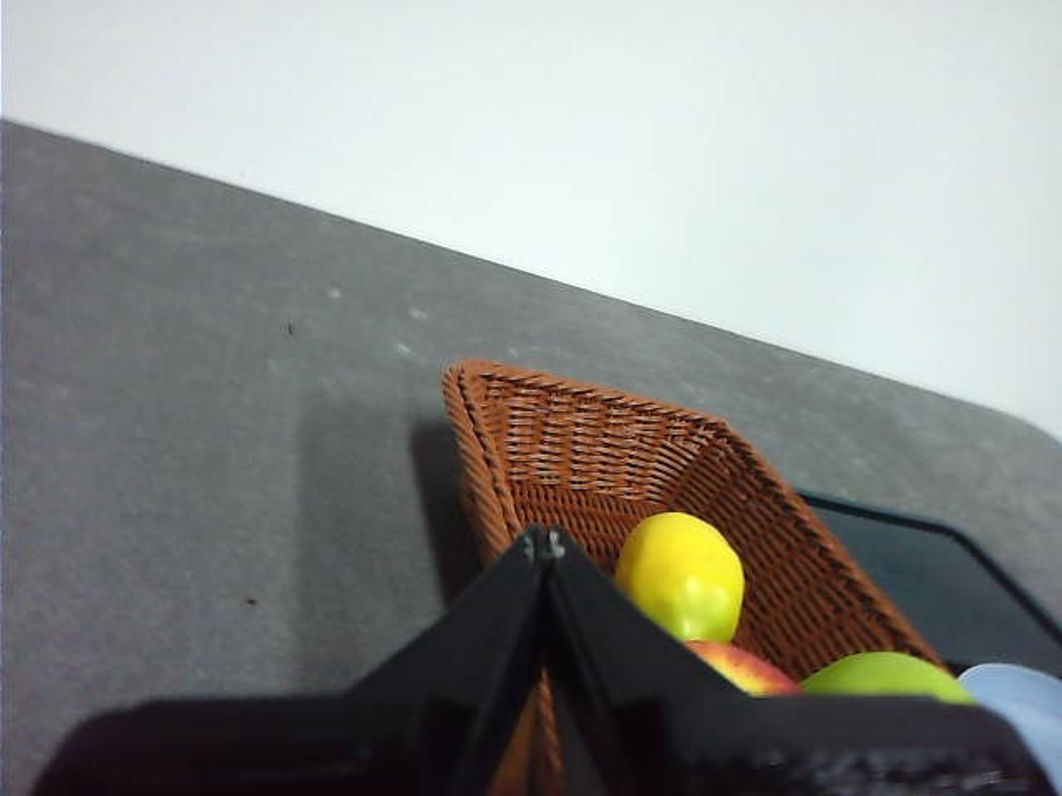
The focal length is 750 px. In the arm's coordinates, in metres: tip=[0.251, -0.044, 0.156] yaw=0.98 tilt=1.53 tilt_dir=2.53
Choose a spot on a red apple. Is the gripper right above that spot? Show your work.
Red apple: pixel (750, 672)
Where the gripper would land: below the picture
Gap right in the picture ≈ 0.097 m
Gap up in the picture ≈ 0.073 m
Picture right, in the arm's axes = (cos(yaw), sin(yaw)) = (cos(0.98), sin(0.98)) = (0.557, 0.830)
Picture up, in the arm's axes = (-sin(yaw), cos(yaw)) = (-0.830, 0.557)
Move = gap right · picture right + gap up · picture up = 0.097 · (0.557, 0.830) + 0.073 · (-0.830, 0.557) = (-0.007, 0.121) m
New position = tip + move = (0.251, -0.044) + (-0.007, 0.121) = (0.244, 0.077) m
Distance to move = √((-0.007)² + 0.121²) = 0.121 m
Lined up (within 0.02 m)? 0.121 ≥ 0.02, so no
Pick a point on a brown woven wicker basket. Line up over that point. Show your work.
Brown woven wicker basket: pixel (584, 456)
Where the gripper would land: below the picture
Gap right in the picture ≈ 0.069 m
Gap up in the picture ≈ 0.275 m
Picture right, in the arm's axes = (cos(yaw), sin(yaw)) = (cos(0.98), sin(0.98)) = (0.557, 0.830)
Picture up, in the arm's axes = (-sin(yaw), cos(yaw)) = (-0.830, 0.557)
Move = gap right · picture right + gap up · picture up = 0.069 · (0.557, 0.830) + 0.275 · (-0.830, 0.557) = (-0.190, 0.210) m
New position = tip + move = (0.251, -0.044) + (-0.190, 0.210) = (0.061, 0.166) m
Distance to move = √((-0.190)² + 0.210²) = 0.283 m
Lined up to begin with (within 0.02 m)? 0.283 ≥ 0.02, so no
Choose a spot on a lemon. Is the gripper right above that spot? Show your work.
Lemon: pixel (681, 572)
Where the gripper would land: below the picture
Gap right in the picture ≈ 0.093 m
Gap up in the picture ≈ 0.144 m
Picture right, in the arm's axes = (cos(yaw), sin(yaw)) = (cos(0.98), sin(0.98)) = (0.557, 0.830)
Picture up, in the arm's axes = (-sin(yaw), cos(yaw)) = (-0.830, 0.557)
Move = gap right · picture right + gap up · picture up = 0.093 · (0.557, 0.830) + 0.144 · (-0.830, 0.557) = (-0.068, 0.157) m
New position = tip + move = (0.251, -0.044) + (-0.068, 0.157) = (0.183, 0.113) m
Distance to move = √((-0.068)² + 0.157²) = 0.171 m
Lined up (within 0.02 m)? 0.171 ≥ 0.02, so no
